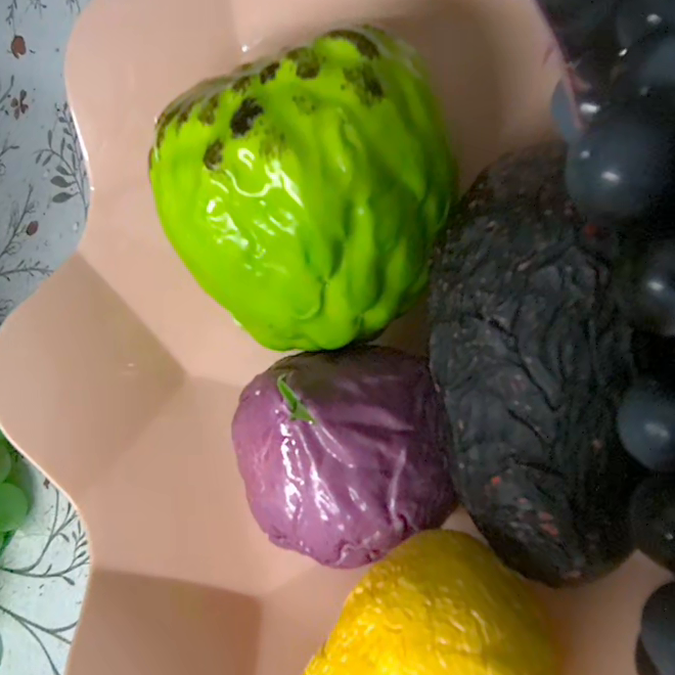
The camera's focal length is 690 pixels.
Could you check which is nearer to the camera, the yellow fruit at (415, 672) or the small purple fruit at (340, 459)? the yellow fruit
9.9 centimetres of clearance, enough for the bumpy lime-green fruit at (304, 194)? yes
will need to grip the dark avocado, how wide is it
Give it in centimeters. Round it. Write numbers in words. four centimetres
Who's closer to the camera, the bumpy lime-green fruit at (304, 194) or the salmon-pink fruit bowl? the bumpy lime-green fruit
How much is the distance from the yellow fruit at (415, 672) to the bumpy lime-green fruit at (304, 194), in centimeters? Round it. Write numbers in words. nine centimetres
Can you measure the small purple fruit at (340, 459) to the salmon-pink fruit bowl at (151, 363), in centimeters? Round it. Write numbers in words. eight centimetres
Estimate depth: the dark avocado. Give it in centimeters. Round it. Write numbers in words. fourteen centimetres
